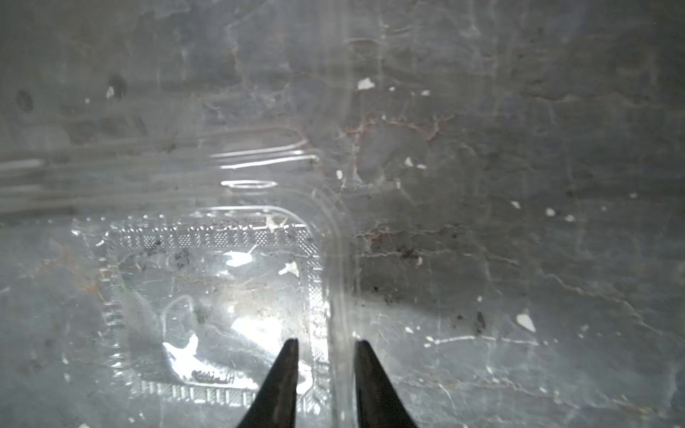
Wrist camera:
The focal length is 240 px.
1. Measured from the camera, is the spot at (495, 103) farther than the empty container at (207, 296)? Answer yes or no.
No
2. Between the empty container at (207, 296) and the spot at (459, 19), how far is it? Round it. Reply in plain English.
17cm or so.
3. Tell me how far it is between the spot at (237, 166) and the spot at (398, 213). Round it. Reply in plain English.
8cm or so.
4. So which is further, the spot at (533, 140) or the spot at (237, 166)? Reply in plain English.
I'd go with the spot at (237, 166).
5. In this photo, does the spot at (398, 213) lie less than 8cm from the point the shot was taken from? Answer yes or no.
No
